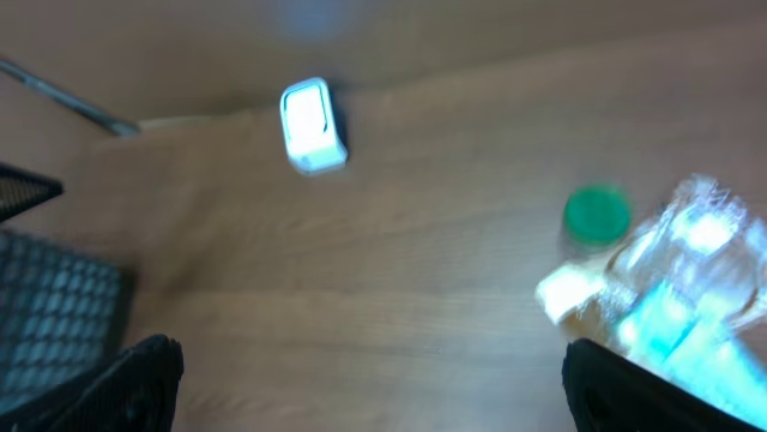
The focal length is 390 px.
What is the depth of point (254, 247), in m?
0.68
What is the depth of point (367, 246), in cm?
59.8
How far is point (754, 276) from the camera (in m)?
0.40
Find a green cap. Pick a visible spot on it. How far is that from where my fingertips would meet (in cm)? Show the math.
Where the fingertips would meet: pixel (379, 357), depth ≈ 9.5 cm
Green cap: pixel (597, 209), depth ≈ 41.7 cm
Ahead = object depth - fingertip depth = 41.7 - 9.5 = 32.2 cm
Right of the fingertips ≈ 23.4 cm
Down from the fingertips ≈ -4.0 cm
Distance = √(ahead² + right² + down²) = √(32.2² + 23.4² + (-4.0)²) = 40.0 cm
